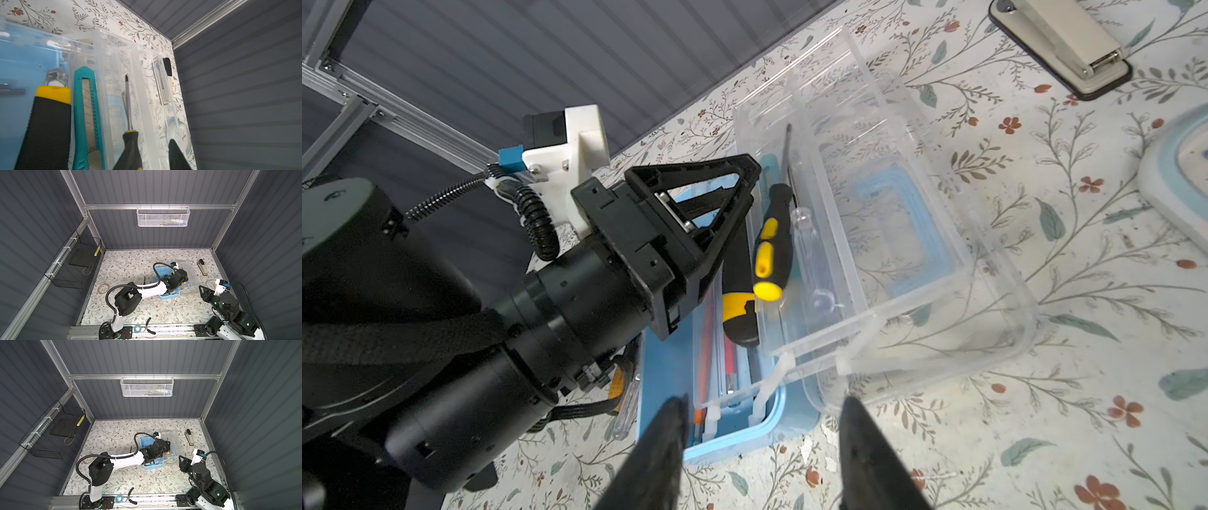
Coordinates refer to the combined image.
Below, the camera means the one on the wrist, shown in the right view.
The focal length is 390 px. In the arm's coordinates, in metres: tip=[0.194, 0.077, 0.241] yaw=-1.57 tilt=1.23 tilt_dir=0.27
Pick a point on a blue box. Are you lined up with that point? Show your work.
Blue box: pixel (738, 441)
Going straight down, the gripper lands at: (978, 482)
Error right in the image ≈ -0.136 m
Error up in the image ≈ 0.025 m
Image right, in the arm's axes = (cos(yaw), sin(yaw)) = (cos(-1.57), sin(-1.57)) = (0.001, -1.000)
Image up, in the arm's axes = (-sin(yaw), cos(yaw)) = (1.000, 0.001)
Move = error right * image right + error up * image up = -0.136 * (0.001, -1.000) + 0.025 * (1.000, 0.001) = (0.025, 0.136) m
New position = tip + move = (0.194, 0.077) + (0.025, 0.136) = (0.219, 0.213) m
Distance to move = sqrt(0.025^2 + 0.136^2) = 0.138 m
Lined up (within 0.02 m)? 0.138 >= 0.02, so no
